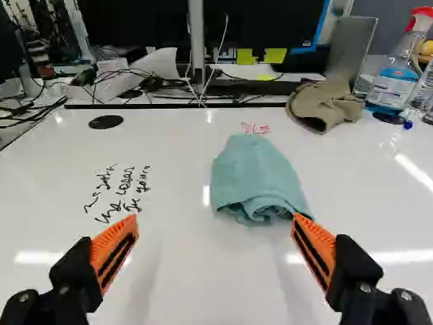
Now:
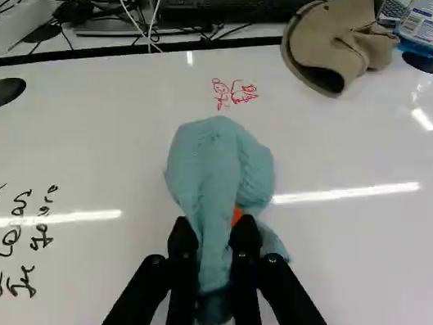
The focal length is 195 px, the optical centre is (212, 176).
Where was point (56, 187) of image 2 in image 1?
[148, 166]
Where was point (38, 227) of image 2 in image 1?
[140, 183]
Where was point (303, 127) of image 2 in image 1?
[300, 148]
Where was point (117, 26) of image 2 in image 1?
[179, 93]
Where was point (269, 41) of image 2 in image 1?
[278, 104]
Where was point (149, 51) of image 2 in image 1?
[199, 106]
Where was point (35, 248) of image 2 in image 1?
[139, 192]
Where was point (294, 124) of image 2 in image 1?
[294, 146]
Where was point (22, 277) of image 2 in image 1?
[132, 203]
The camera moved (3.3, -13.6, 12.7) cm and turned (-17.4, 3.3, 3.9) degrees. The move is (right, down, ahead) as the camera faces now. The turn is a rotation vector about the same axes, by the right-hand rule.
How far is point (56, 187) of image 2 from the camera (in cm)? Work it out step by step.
Match in image 1: (148, 166)
Lens distortion: small
Corrected for the turn = (148, 166) rotated by (17.4, -3.3, -3.9) degrees = (128, 108)
Shift in y = 108 - 187 = -79 px
Pixels from centre = 108 - 176 = -68 px
Depth = (focal length · move down - pixels from centre · move ahead) / shift = (195 · (-13.6) - (-68) · 12.7) / (-79) = (-2652 - (-863.6)) / (-79) = -1788.4 / (-79) = 22.6 cm
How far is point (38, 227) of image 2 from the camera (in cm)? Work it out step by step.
Match in image 1: (140, 183)
Lens distortion: small
Corrected for the turn = (140, 183) rotated by (17.4, -3.3, -3.9) degrees = (123, 128)
Shift in y = 128 - 227 = -99 px
Pixels from centre = 128 - 176 = -48 px
Depth = (focal length · move down - pixels from centre · move ahead) / shift = (195 · (-13.6) - (-48) · 12.7) / (-99) = (-2652 - (-609.6)) / (-99) = -2042.4 / (-99) = 20.6 cm
